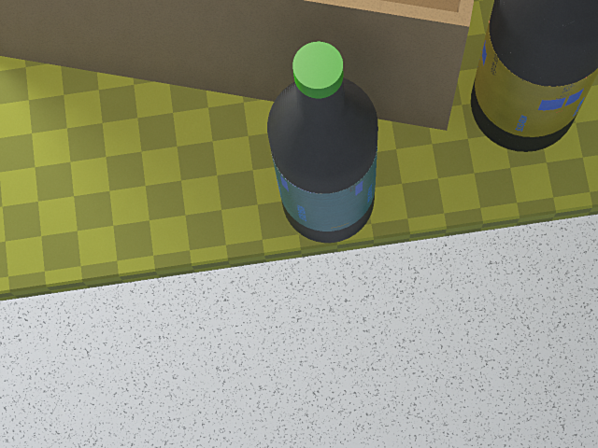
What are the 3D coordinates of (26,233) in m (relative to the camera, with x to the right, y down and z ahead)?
(-0.224, 0.008, 1.072)

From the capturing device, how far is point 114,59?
1.06 m

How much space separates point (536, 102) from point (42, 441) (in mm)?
1228

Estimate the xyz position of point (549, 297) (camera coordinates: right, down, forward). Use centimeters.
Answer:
(38.3, 11.2, 198.4)

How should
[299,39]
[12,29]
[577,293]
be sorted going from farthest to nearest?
[577,293] > [12,29] > [299,39]

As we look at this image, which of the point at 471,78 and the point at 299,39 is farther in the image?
the point at 471,78

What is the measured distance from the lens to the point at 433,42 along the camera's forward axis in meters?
0.90

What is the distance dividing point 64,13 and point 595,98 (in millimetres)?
437

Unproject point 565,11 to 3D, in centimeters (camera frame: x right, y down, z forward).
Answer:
(16.9, -13.5, 82.6)

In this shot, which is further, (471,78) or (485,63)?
(471,78)

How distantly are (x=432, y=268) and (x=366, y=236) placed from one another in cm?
95.8

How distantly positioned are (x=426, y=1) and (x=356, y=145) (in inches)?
11.19

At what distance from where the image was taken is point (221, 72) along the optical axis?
1045 millimetres

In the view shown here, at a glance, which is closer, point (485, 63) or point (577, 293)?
point (485, 63)

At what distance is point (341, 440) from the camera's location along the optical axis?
1945 mm

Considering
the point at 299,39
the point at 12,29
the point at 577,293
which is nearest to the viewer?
the point at 299,39

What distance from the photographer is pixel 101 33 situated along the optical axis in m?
1.01

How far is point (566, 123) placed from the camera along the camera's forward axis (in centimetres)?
102.8

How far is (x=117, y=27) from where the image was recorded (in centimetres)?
99.2

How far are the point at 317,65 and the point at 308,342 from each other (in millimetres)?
1237

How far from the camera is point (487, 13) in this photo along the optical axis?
1.10 meters

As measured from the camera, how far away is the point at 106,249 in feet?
3.50

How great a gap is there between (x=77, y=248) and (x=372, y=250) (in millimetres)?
992
